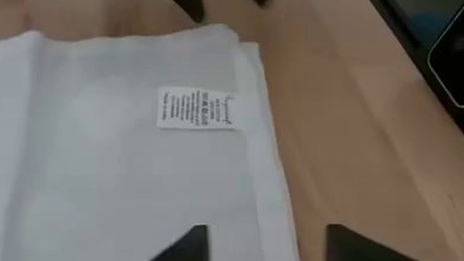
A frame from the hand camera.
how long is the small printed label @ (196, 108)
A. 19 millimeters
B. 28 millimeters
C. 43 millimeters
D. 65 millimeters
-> C
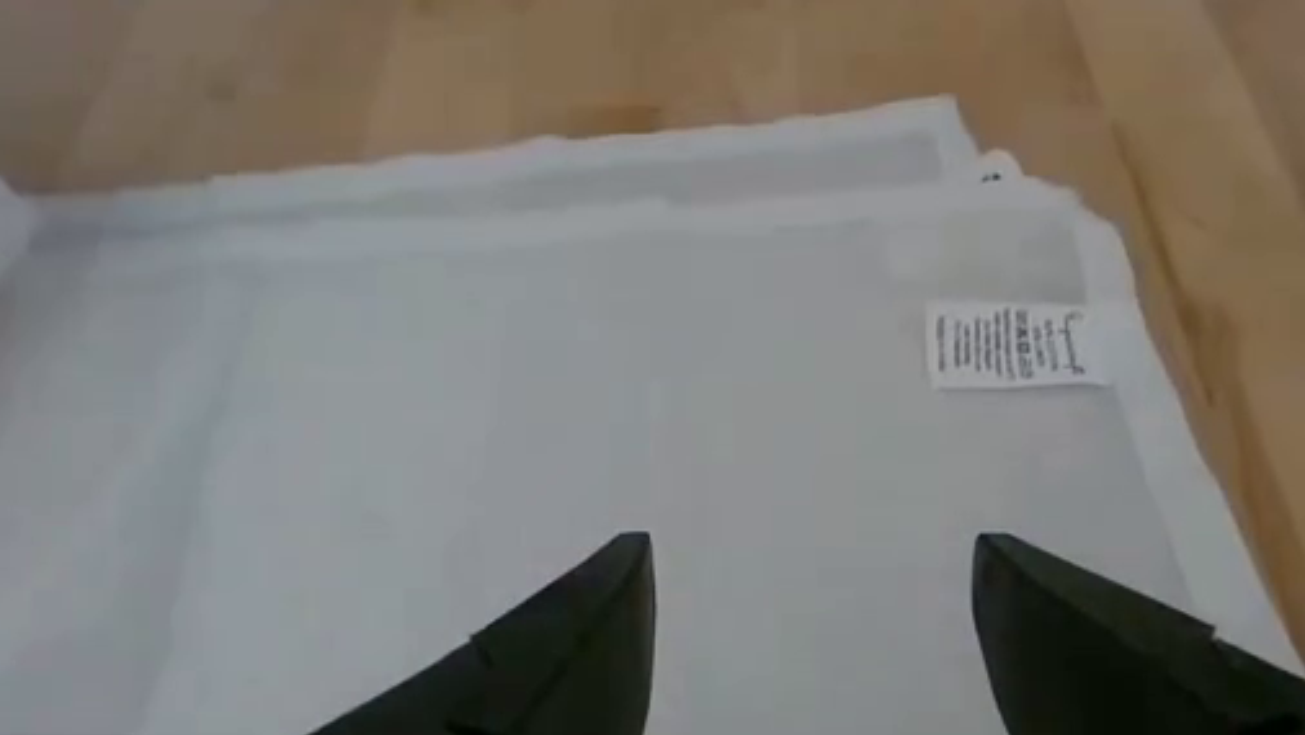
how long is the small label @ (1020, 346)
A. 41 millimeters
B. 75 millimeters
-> A
